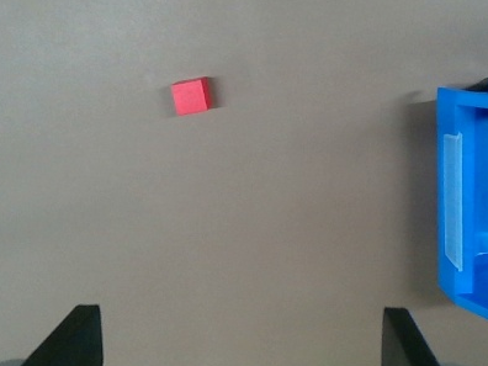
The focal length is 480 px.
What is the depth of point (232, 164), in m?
0.587
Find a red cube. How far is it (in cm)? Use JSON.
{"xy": [191, 94], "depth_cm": 53.6}
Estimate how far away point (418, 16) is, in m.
0.530
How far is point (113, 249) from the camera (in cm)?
62.6
